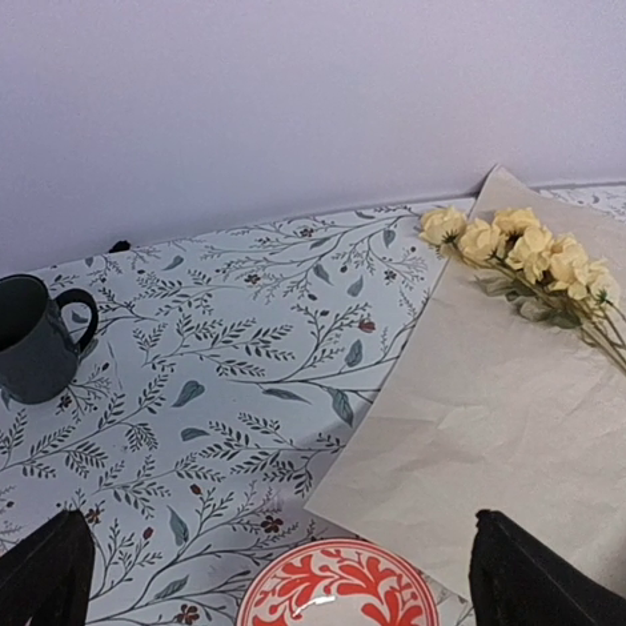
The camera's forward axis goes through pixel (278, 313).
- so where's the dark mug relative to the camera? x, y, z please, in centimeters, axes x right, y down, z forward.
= (-24.9, 1.5, 37.4)
